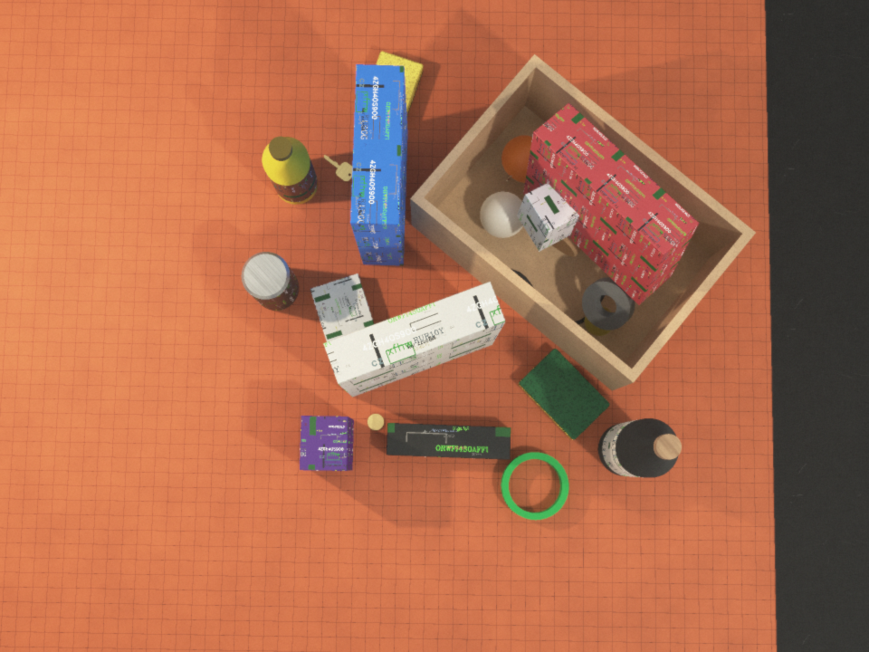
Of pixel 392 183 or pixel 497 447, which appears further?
pixel 497 447

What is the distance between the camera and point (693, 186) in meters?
1.508

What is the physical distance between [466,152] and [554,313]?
253mm

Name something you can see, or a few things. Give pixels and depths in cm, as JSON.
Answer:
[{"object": "box", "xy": [448, 441], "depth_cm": 159.5}]

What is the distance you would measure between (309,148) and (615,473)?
653mm

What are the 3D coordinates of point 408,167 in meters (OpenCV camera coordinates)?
(-0.038, -0.236, 1.682)

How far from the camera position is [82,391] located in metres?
1.638

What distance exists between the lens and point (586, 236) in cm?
152.6

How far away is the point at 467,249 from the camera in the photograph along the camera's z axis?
1.517 metres

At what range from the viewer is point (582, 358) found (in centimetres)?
159.0

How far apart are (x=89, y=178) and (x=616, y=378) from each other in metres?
0.823

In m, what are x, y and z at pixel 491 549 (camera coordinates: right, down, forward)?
(0.082, 0.318, 1.616)

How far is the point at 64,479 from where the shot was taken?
5.324 ft

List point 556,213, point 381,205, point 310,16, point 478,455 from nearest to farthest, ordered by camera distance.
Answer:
point 381,205
point 556,213
point 478,455
point 310,16

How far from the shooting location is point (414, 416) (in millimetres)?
1638

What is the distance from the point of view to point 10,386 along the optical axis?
5.374 feet

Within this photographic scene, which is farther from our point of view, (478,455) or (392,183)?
(478,455)

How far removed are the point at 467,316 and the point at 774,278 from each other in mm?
1196
